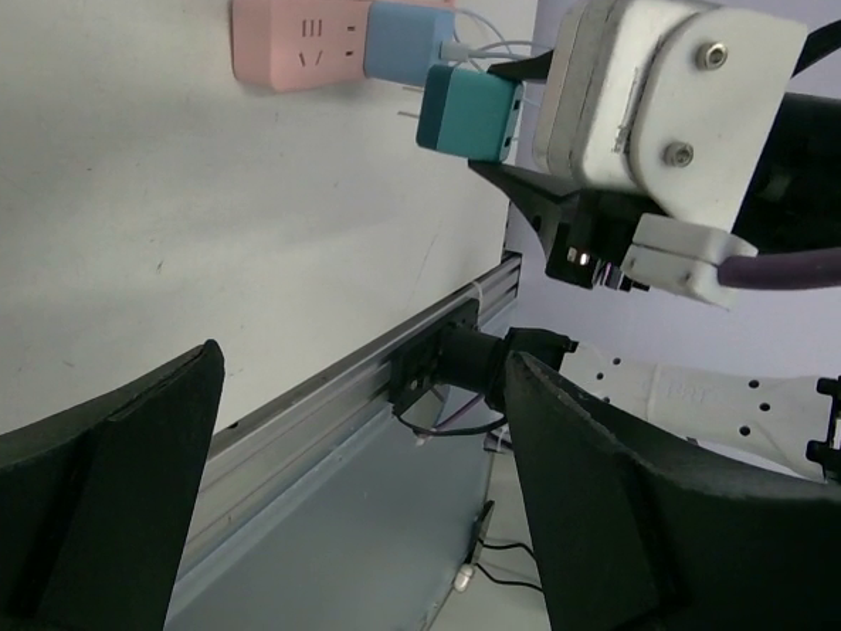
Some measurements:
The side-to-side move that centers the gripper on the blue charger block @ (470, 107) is 4.4 cm right.
